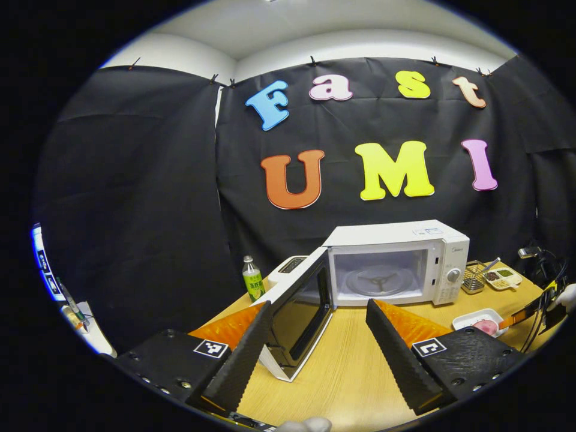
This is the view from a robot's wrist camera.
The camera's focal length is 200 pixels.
(1) Of the two, the green bottle located at (252,279) and the surface at (198,335), which is closest to the camera?
Solution: the surface at (198,335)
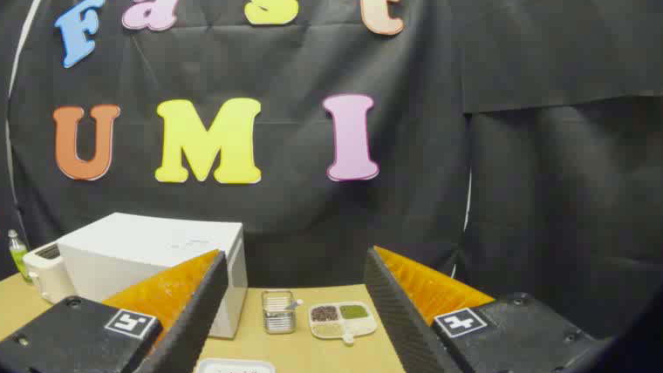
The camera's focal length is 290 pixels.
(2) Of the two, the metal holder located at (276,311) and the microwave located at (144,251), which is closest to the camera?
Solution: the microwave
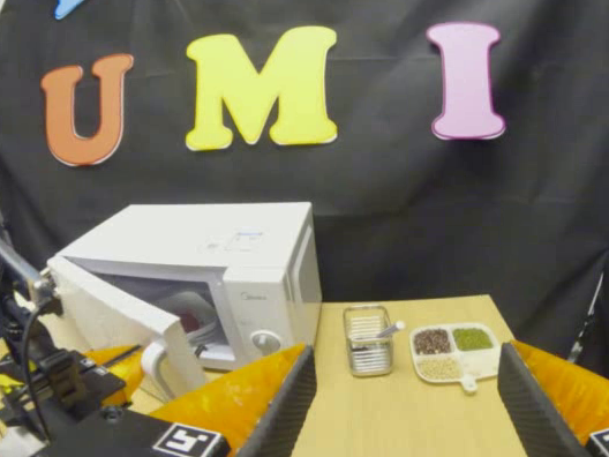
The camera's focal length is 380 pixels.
(3) Of the two, the microwave located at (217,251) and the surface at (158,127), which is closest to the camera?
Solution: the microwave located at (217,251)
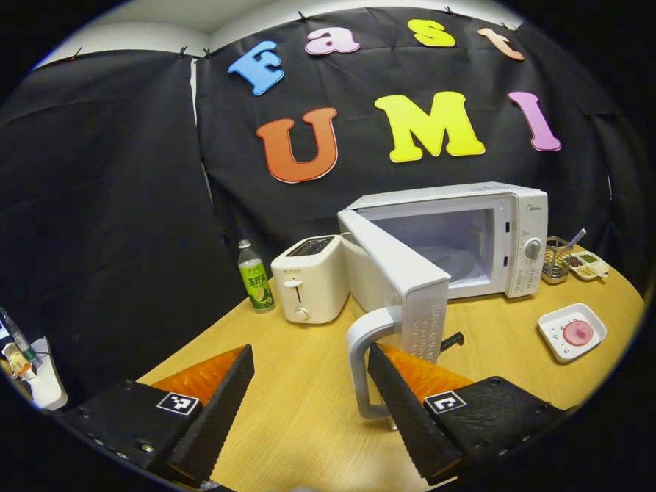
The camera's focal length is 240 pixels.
(4) Of the two, the surface at (477,270) and the door handle located at (356,360), which is closest to the camera?
Solution: the door handle located at (356,360)
